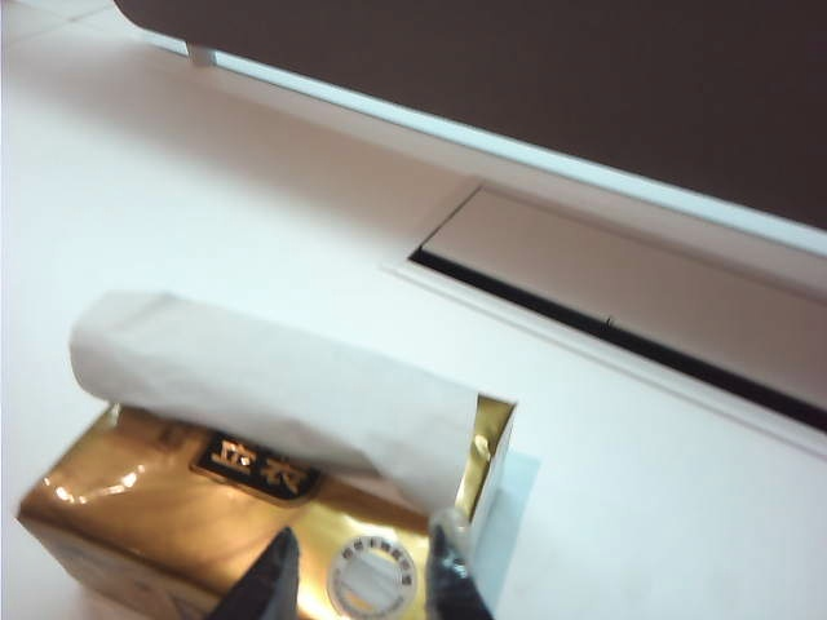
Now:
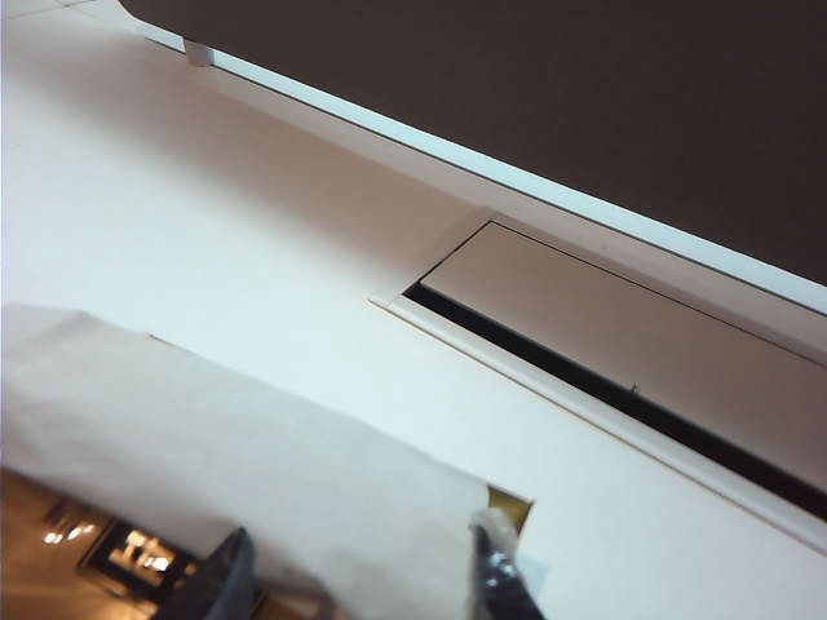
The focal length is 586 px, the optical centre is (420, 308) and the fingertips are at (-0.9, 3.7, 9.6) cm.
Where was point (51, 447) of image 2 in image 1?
[161, 386]
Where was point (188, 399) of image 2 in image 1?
[254, 347]
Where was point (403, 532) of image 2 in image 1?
[417, 420]
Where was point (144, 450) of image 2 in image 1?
[229, 381]
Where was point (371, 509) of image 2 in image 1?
[393, 407]
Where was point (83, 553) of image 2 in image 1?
[191, 458]
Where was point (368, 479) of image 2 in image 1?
[390, 389]
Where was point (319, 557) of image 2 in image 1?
[358, 437]
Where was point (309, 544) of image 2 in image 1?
[350, 430]
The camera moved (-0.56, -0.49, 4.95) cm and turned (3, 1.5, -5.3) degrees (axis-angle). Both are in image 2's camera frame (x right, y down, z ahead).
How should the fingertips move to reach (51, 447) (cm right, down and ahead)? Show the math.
Same point in image 1: (161, 386)
Lens distortion: small
Without the rotation = (161, 386) rotated by (-3, -1.5, 5.3) degrees = (133, 393)
Shift in x = 133 - 51 = 82 px
Pixels from centre = 133 - 420 = -287 px
Depth = (focal length * move right - pixels from centre * move ahead) / shift = (586 * (-0.56) - (-287) * 4.95) / 82 = (-328.16 - (-1420.65)) / 82 = 1092.49 / 82 = 13.3 cm
Right of the camera = (x - centre x) * depth / focal length = (51 - 420) * 13.3 / 586 = -8.4 cm
Down from the camera = (y - centre y) * depth / focal length = (447 - 308) * 13.3 / 586 = 3.2 cm
Offset = (right, down, depth) - fingertips = (-8.4, 3.2, 13.3) - (-0.9, 3.7, 9.6) = (-7.5, -0.5, 3.7) cm
Would closing now pinch that exact spot? no
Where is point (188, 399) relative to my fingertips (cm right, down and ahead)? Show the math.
Same point in image 1: (254, 347)
Lens distortion: small
Without the rotation = (254, 347) rotated by (-3, -1.5, 5.3) degrees = (232, 362)
Shift in x = 232 - 188 = 44 px
Pixels from centre = 232 - 420 = -188 px
Depth = (focal length * move right - pixels from centre * move ahead) / shift = (586 * (-0.56) - (-188) * 4.95) / 44 = (-328.16 - (-930.6)) / 44 = 602.44 / 44 = 13.7 cm
Right of the camera = (x - centre x) * depth / focal length = (188 - 420) * 13.7 / 586 = -5.4 cm
Down from the camera = (y - centre y) * depth / focal length = (399 - 308) * 13.7 / 586 = 2.1 cm
Offset = (right, down, depth) - fingertips = (-5.4, 2.1, 13.7) - (-0.9, 3.7, 9.6) = (-4.5, -1.6, 4.1) cm
Would closing now pinch that exact spot? no
